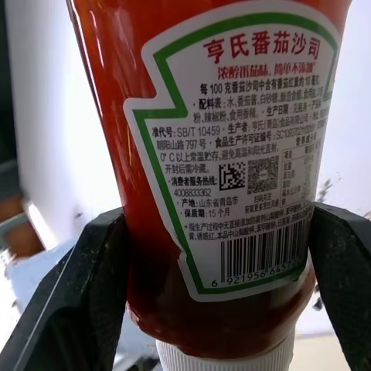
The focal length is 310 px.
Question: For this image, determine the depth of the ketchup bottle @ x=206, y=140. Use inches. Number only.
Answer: 2.4

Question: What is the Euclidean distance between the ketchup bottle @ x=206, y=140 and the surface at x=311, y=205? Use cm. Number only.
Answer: 3.6

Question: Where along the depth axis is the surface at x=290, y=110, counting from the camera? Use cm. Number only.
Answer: 6.3

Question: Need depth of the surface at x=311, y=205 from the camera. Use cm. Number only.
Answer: 7.8

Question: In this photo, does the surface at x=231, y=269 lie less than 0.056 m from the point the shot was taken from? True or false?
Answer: false

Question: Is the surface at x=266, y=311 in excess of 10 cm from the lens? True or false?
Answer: false

